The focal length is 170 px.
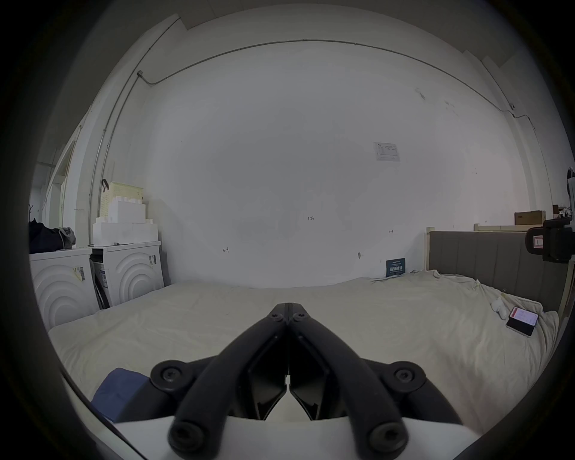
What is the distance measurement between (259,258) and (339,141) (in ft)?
3.50

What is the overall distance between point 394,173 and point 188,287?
177.6 cm

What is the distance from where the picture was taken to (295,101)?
1182 millimetres

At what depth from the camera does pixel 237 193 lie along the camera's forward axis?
1.22 meters

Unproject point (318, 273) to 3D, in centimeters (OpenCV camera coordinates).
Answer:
(21.3, 30.5, 116.8)

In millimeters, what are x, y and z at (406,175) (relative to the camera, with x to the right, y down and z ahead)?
(959, -443, 1111)

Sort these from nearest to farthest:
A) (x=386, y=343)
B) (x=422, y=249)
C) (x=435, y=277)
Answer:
(x=386, y=343), (x=435, y=277), (x=422, y=249)

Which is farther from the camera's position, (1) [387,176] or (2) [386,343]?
(1) [387,176]

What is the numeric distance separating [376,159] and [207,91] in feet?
5.91

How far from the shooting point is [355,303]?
73.9 cm

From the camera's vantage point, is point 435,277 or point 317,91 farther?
point 317,91

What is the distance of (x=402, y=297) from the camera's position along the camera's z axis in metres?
0.69

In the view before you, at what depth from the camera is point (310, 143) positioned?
1.17 meters

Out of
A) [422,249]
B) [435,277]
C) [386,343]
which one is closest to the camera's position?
[386,343]

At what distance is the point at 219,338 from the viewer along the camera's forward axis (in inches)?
19.57

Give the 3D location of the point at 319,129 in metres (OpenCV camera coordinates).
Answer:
(0.244, -0.796, 1.167)

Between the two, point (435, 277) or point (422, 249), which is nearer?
point (435, 277)

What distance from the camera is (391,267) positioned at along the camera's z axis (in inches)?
44.31

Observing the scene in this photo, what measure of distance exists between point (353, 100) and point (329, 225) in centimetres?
115.8

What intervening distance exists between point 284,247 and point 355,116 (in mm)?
1220

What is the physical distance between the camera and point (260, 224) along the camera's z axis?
3.947ft

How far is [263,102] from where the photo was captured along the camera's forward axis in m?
1.21

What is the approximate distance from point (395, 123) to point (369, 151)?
443 millimetres
